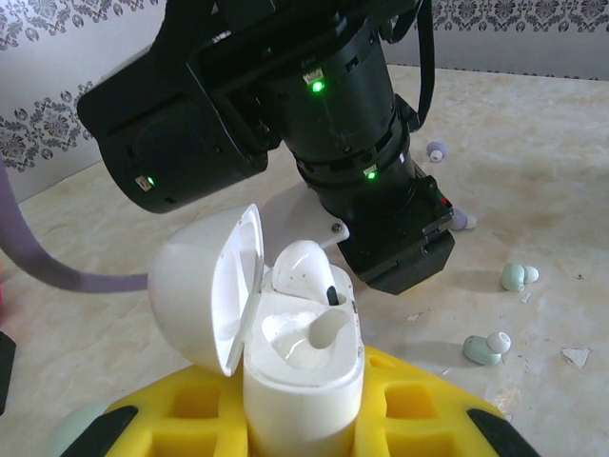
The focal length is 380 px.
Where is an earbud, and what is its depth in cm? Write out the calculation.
Position in the image: (301, 270)
Edge pixels: (276, 262), (333, 276)
Size in the image = sqrt((333 - 276)^2 + (276 - 262)^2) = 59 px
Real size ≈ 1.2 cm
Depth = focal length * real size / size in the image = 380 * 1.2 / 59 = 7.7 cm
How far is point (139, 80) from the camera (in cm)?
14.6
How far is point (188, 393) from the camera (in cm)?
6.8
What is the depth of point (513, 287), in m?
0.26
